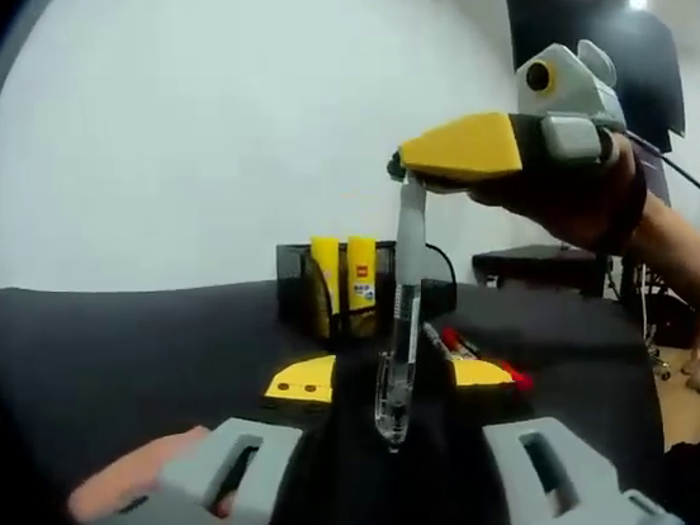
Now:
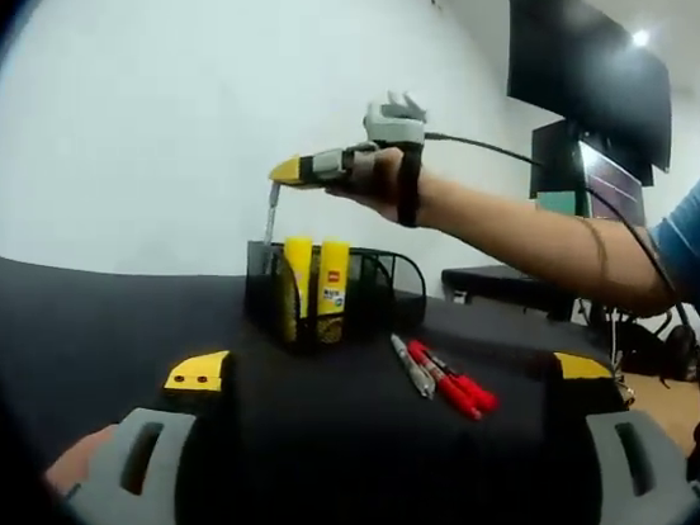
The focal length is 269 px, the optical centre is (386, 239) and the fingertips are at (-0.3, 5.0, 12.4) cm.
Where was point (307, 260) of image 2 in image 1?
[335, 258]
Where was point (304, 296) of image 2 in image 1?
[335, 293]
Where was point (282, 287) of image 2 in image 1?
[312, 286]
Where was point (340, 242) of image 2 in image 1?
[365, 238]
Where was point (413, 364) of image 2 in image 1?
[446, 351]
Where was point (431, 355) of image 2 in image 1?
[465, 341]
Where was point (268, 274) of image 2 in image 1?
[298, 275]
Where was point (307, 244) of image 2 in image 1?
[333, 242]
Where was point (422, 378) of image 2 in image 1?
[456, 364]
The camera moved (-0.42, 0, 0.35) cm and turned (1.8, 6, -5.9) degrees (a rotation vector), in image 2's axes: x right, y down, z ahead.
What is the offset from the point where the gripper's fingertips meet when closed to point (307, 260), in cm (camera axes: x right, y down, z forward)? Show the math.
In image 1: (335, 258)
Lens distortion: small
With the camera's turn undone = (335, 258) rotated by (-1.8, -6, 5.9) degrees = (303, 260)
Parallax in x = 303 - 307 = -4 px, too small to triangulate
Depth by eye: about 26.8 cm
Right of the camera: about -8.1 cm
Down from the camera: about 2.2 cm
Offset = (right, down, depth) - fingertips = (-8.1, 2.2, 26.8) - (-0.3, 5.0, 12.4) = (-7.8, -2.8, 14.4) cm
Between the fingers? no
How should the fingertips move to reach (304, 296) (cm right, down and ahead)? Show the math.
In image 1: (335, 293)
Lens distortion: small
With the camera's turn undone = (335, 293) rotated by (-1.8, -6, 5.9) degrees = (299, 296)
Parallax in x = 299 - 304 = -5 px, too small to triangulate
Depth by eye: about 26.5 cm
Right of the camera: about -8.4 cm
Down from the camera: about 5.9 cm
Offset = (right, down, depth) - fingertips = (-8.4, 5.9, 26.5) - (-0.3, 5.0, 12.4) = (-8.1, 0.9, 14.1) cm
Between the fingers? no
